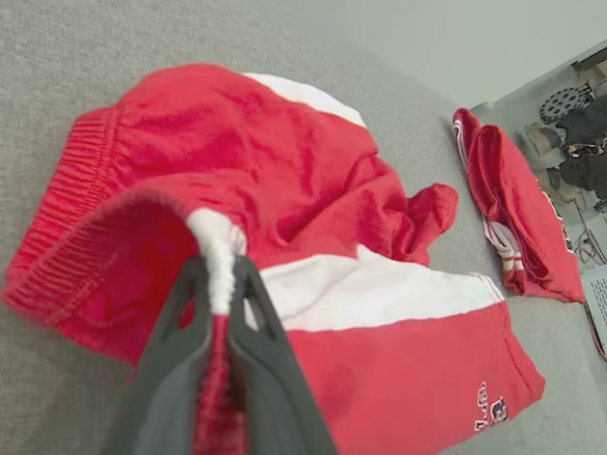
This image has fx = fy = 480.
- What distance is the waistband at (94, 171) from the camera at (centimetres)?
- 16.6 cm.
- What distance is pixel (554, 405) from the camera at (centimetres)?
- 46.6 cm.
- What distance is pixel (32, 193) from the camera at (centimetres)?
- 16.6 cm.
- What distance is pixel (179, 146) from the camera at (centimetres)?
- 19.3 cm.
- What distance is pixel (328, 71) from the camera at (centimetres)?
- 39.5 cm.
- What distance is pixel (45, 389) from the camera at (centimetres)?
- 14.5 cm.
